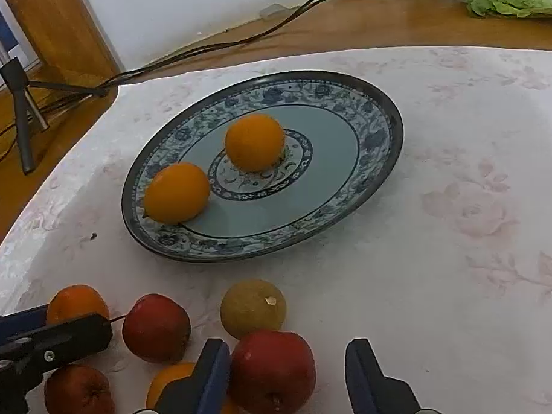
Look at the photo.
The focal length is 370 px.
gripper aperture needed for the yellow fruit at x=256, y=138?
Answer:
3.4 centimetres or so.
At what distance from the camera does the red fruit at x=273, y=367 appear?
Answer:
Around 11.7 centimetres.
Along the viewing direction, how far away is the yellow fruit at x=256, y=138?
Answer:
Looks like 19.9 centimetres.
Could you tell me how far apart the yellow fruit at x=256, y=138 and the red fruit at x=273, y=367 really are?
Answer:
Around 13.1 centimetres, point to point.
